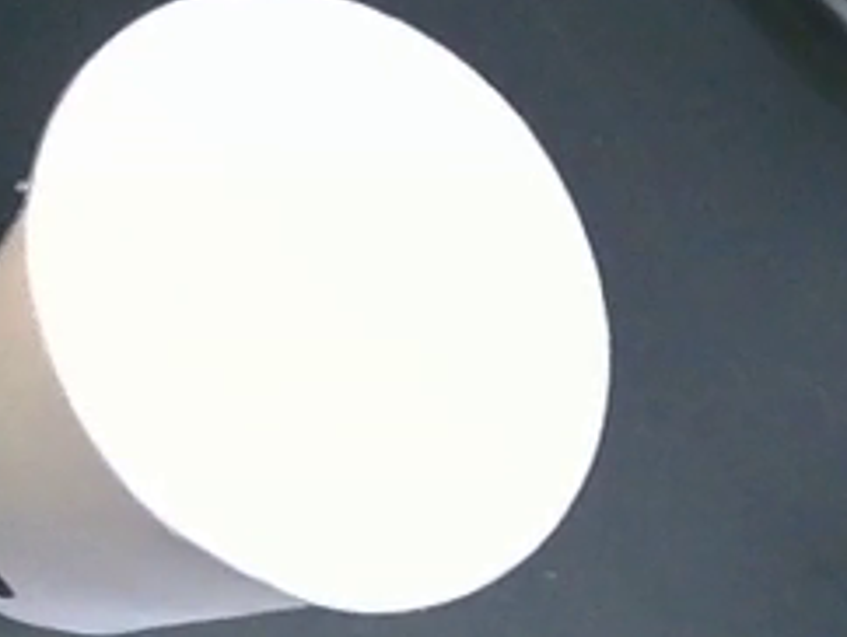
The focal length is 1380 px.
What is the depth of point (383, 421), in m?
0.18
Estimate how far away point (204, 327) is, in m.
0.17
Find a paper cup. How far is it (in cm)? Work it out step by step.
Position in the image: (281, 351)
Endpoints: (11, 230), (577, 491)
Apparent size = sqrt((577 - 11)^2 + (491 - 230)^2) = 623 px
Real size ≈ 8.4 cm
Distance = focal length * real size / apparent size = 1380 * 8.4 / 623 = 18.6 cm
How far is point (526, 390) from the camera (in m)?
0.19
